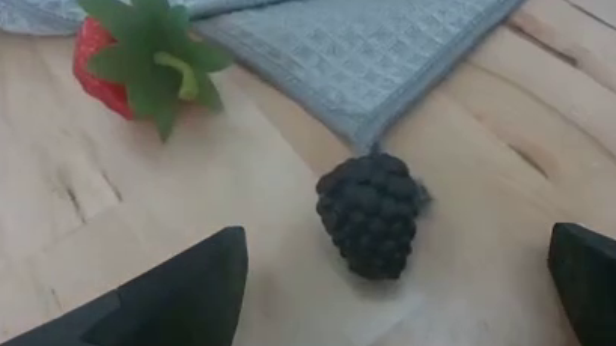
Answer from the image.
Input: If the arm slides the berry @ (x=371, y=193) to the right in the image, does that move it toward or away from the red toy strawberry @ (x=143, y=65)?
A: away from
B: toward
Output: A
Input: From the camera's view, to which side is the gripper displaced from the red toy strawberry @ (x=143, y=65), left or right?
A: left
B: right
Output: B
